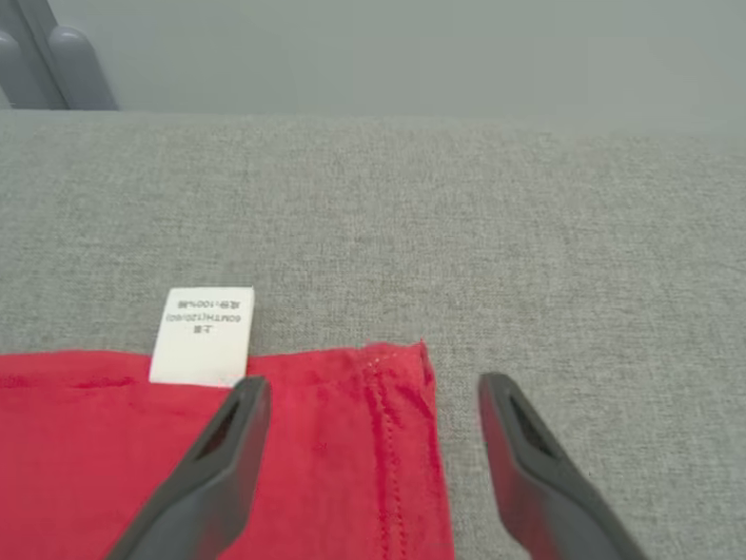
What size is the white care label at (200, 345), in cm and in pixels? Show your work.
Physical size ≈ 3.0 cm
Endpoints: (197, 385), (207, 287)
Apparent size = √((207 − 197)² + (385 − 287)²) = 99 px
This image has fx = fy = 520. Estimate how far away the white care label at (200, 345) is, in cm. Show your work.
Distance = focal length × physical size ÷ apparent size = 520 × 3.0 ÷ 99 = 15.8 cm
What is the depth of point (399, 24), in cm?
48.0
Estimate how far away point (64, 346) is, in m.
0.161
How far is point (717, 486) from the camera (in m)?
0.150
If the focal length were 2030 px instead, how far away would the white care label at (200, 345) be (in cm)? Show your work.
Distance = focal length × physical size ÷ apparent size = 2030 × 3.0 ÷ 99 = 61.5 cm
